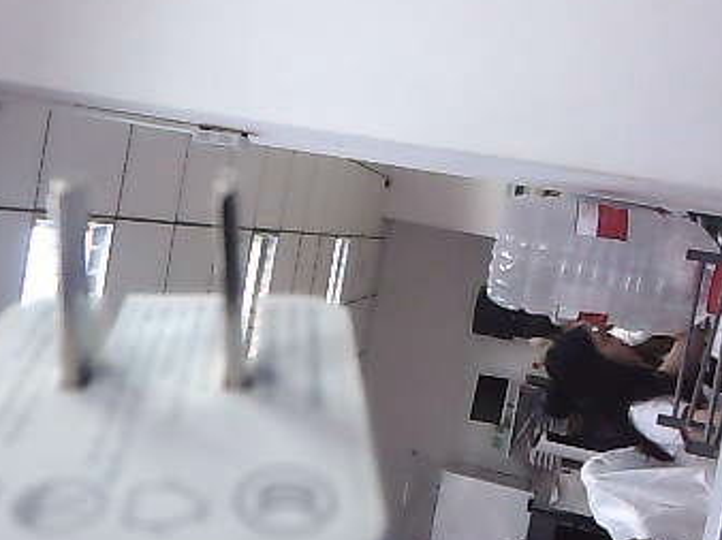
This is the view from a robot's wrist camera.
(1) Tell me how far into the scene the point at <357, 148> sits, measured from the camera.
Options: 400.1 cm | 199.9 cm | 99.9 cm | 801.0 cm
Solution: 199.9 cm
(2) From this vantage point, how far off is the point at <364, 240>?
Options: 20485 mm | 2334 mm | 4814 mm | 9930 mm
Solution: 4814 mm
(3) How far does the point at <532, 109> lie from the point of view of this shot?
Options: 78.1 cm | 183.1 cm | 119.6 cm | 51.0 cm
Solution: 183.1 cm
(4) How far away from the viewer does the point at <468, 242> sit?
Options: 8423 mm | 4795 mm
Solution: 4795 mm
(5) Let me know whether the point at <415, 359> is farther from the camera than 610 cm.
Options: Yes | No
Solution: No
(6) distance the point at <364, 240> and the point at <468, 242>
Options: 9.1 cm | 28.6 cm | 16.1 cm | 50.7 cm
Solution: 50.7 cm
